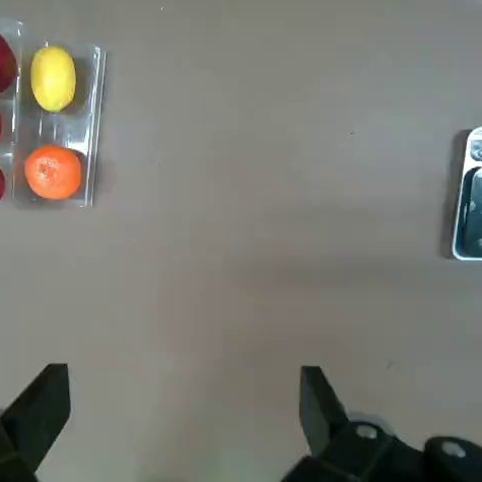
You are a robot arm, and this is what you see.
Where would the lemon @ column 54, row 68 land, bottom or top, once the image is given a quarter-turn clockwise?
top

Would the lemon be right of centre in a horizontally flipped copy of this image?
yes

